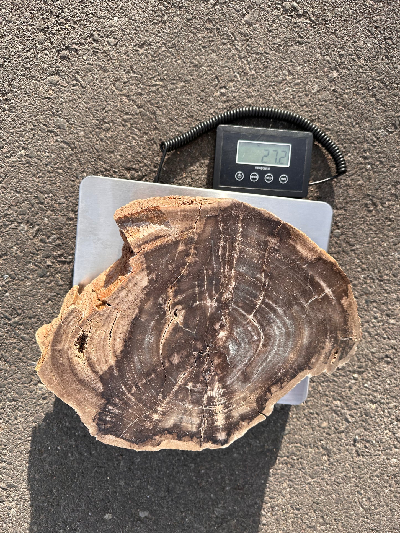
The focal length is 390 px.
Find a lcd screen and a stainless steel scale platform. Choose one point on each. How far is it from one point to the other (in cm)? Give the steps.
Lcd screen: at (263, 153), depth ≈ 50.6 cm
Stainless steel scale platform: at (126, 190), depth ≈ 47.2 cm
Difference across the image ≈ 18.0 cm
Depth difference = 50.6 - 47.2 = 3.4 cm
Straight-line distance = sqrt(difference across the image^2 + depth difference^2) = sqrt(18.0^2 + 3.4^2) = 18.3 cm
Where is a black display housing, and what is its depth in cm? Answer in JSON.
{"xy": [279, 174], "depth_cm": 50.6}
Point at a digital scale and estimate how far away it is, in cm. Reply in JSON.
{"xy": [235, 177], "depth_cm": 50.7}
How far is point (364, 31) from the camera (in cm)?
54.0
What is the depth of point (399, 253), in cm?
56.4
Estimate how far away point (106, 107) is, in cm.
53.4
